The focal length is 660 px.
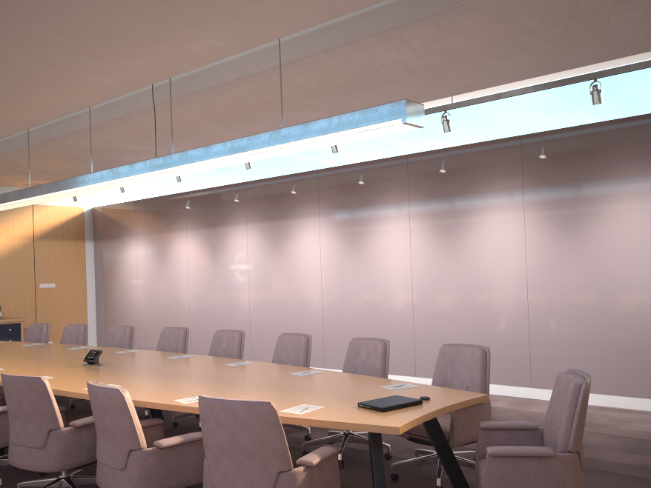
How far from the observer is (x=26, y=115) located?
19.8 feet

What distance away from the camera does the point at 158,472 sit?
3.69 meters

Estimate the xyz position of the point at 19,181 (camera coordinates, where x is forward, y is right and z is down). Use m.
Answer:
(10.09, -4.72, -0.96)

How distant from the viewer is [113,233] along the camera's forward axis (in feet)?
43.2

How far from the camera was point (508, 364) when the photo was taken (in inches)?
305

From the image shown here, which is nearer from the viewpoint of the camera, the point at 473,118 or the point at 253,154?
the point at 253,154

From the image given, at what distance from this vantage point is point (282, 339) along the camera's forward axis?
21.2ft

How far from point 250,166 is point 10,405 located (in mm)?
5026

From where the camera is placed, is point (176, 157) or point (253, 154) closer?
point (253, 154)

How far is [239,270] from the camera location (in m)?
10.8

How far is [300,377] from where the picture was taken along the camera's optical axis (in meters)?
5.03

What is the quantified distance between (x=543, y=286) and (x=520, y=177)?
1.28 meters

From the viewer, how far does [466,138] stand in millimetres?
8479

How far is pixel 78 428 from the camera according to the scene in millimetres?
4305

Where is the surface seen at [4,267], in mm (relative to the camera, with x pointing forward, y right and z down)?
(12212, -6008, 445)

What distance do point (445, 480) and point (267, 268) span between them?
6004 millimetres

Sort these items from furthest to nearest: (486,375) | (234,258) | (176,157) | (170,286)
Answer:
1. (170,286)
2. (234,258)
3. (176,157)
4. (486,375)

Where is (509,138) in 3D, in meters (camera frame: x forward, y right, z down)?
(7.75, 2.15, -1.24)

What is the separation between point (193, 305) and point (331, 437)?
6.51m

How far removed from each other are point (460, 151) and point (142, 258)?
6.88m

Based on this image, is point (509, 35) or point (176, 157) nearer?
point (509, 35)

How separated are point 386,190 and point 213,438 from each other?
236 inches

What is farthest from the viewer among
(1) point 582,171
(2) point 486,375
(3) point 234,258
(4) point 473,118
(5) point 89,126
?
(3) point 234,258
